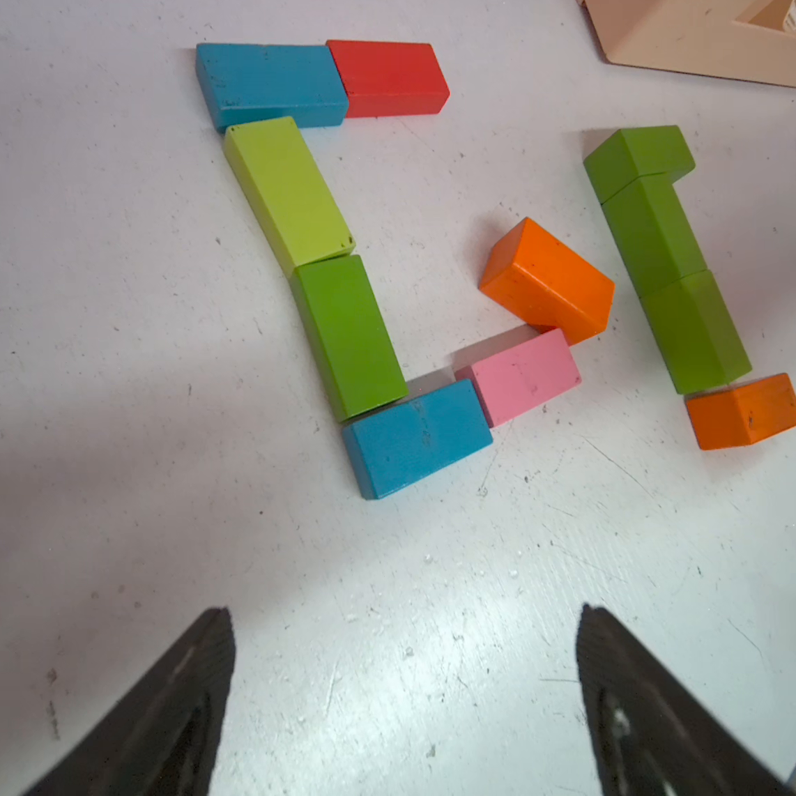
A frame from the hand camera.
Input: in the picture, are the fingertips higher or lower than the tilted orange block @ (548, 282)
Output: lower
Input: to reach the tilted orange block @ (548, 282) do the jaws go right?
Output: yep
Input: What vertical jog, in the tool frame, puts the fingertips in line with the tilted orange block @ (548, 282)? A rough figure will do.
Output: up: 0.02 m
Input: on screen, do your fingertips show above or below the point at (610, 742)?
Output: above
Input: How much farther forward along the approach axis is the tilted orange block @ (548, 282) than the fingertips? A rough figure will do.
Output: about 0.15 m
